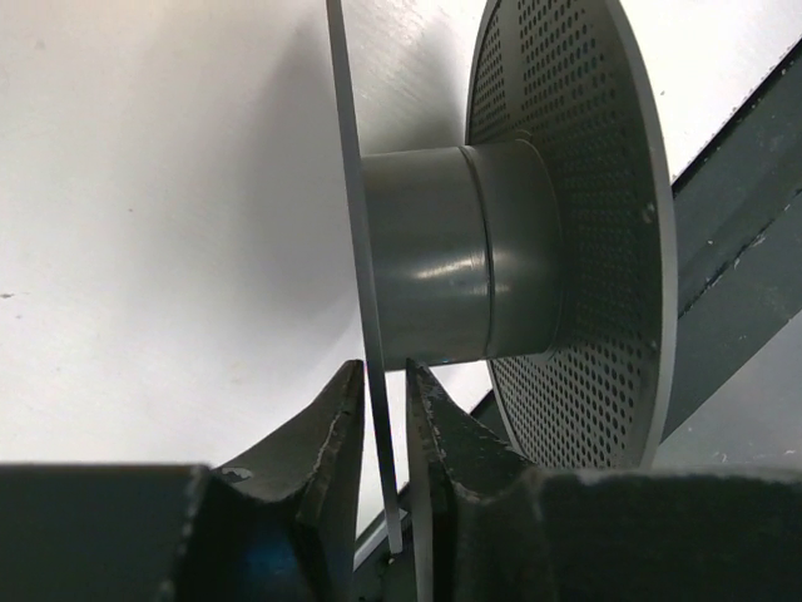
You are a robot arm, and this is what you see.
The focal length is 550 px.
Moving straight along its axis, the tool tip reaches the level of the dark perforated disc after 65 millimeters.
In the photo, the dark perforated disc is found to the right of the gripper.
